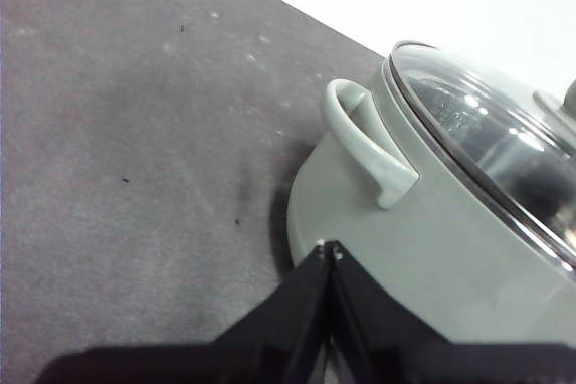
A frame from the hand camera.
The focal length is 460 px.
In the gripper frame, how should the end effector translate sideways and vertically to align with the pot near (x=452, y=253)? Move the gripper 53 millimeters to the right and 33 millimeters down.
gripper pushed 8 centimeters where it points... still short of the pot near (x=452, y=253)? No
